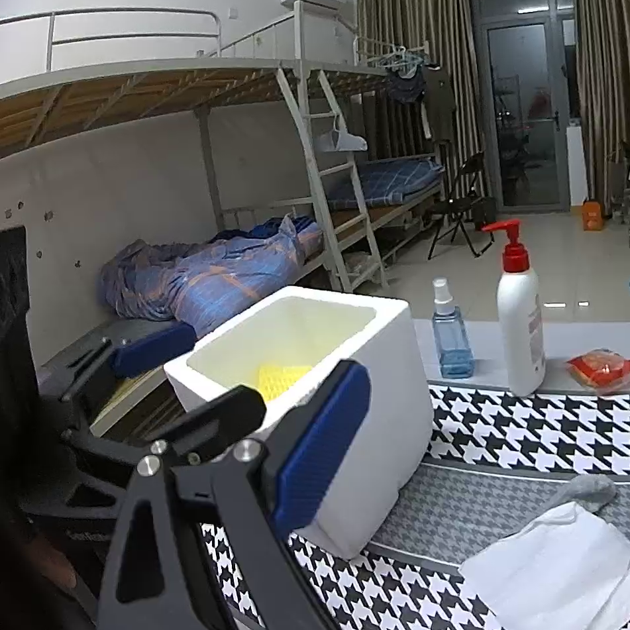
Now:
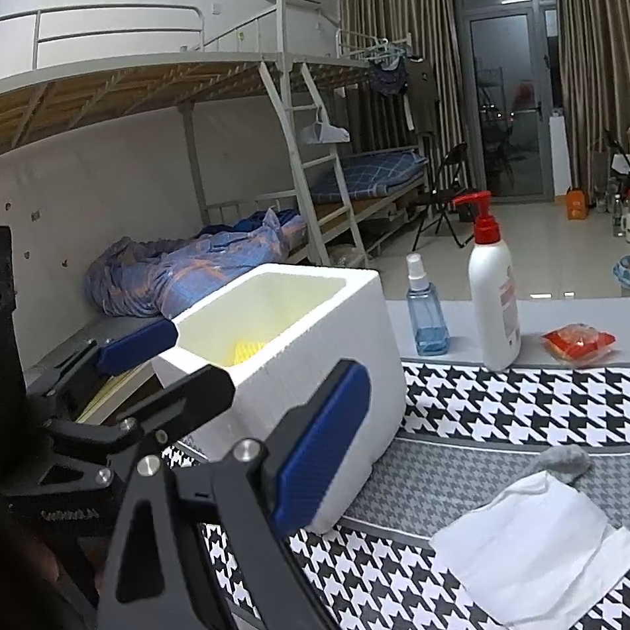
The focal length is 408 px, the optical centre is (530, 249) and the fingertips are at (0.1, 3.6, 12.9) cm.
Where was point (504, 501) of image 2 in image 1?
[533, 531]
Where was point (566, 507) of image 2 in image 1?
[594, 537]
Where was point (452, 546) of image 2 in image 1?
[482, 573]
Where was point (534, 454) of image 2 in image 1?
[561, 482]
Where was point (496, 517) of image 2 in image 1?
[525, 546]
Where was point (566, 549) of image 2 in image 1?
[593, 578]
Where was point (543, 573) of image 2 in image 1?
[571, 600]
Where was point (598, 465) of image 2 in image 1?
[623, 493]
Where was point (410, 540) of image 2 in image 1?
[438, 567]
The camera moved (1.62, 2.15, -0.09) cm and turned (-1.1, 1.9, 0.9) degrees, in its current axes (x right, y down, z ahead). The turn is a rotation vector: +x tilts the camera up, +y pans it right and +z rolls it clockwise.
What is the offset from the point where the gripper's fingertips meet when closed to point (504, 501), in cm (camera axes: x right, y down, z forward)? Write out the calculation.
Match in image 1: (533, 531)
Lens distortion: too large to triangulate
Depth ~ 25.6 cm
Right of the camera ~ -1.9 cm
Down from the camera ~ 18.5 cm
From the fingertips = (right, down, depth) - fingertips = (-1.9, 18.5, 25.6) - (0.1, 3.6, 12.9) = (-2.0, 14.9, 12.7) cm
Would the fingertips close on that exact spot? no
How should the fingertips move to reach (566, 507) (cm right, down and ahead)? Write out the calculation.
Match in image 1: (594, 537)
Lens distortion: too large to triangulate
Depth ~ 23.7 cm
Right of the camera ~ 2.5 cm
Down from the camera ~ 17.6 cm
From the fingertips = (right, down, depth) - fingertips = (2.5, 17.6, 23.7) - (0.1, 3.6, 12.9) = (2.4, 14.0, 10.8) cm
Would the fingertips close on that exact spot? no
